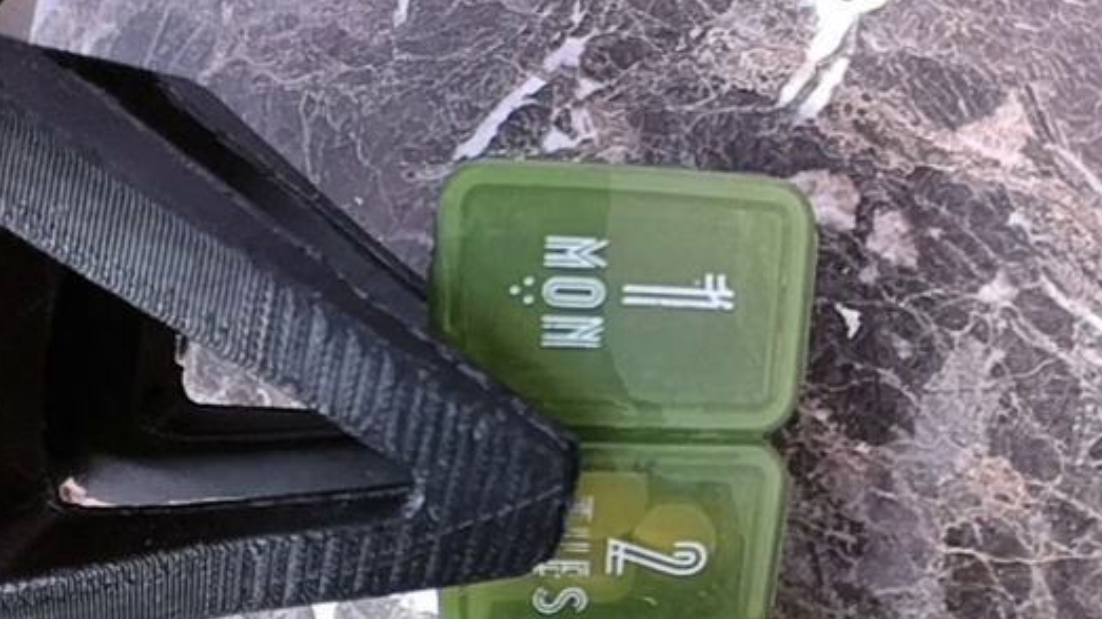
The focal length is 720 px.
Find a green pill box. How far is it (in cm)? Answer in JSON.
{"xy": [631, 297], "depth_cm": 7.7}
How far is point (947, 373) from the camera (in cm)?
10.7
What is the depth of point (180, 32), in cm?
22.7
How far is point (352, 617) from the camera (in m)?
0.142
